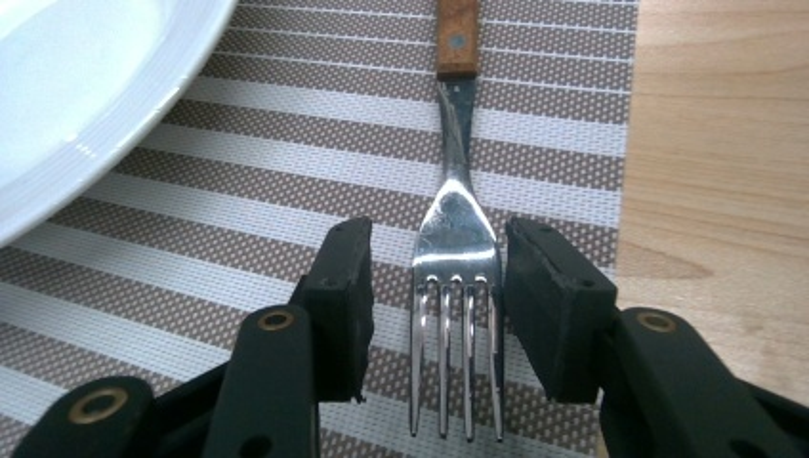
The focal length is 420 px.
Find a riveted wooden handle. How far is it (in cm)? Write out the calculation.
Position in the image: (456, 65)
Edges: (437, 40), (476, 40)
Apparent size = 476 − 437 = 39 px
Actual size ≈ 1.2 cm
Distance from the camera = focal length × actual size ÷ apparent size = 420 × 1.2 ÷ 39 = 12.9 cm
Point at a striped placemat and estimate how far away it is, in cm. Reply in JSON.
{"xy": [290, 147], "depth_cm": 13.8}
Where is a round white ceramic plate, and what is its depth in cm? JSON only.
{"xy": [102, 58], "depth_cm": 16.1}
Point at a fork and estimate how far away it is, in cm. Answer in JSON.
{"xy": [456, 258], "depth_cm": 9.5}
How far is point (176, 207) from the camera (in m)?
0.137
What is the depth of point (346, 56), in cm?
15.0
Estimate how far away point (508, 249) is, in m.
0.091
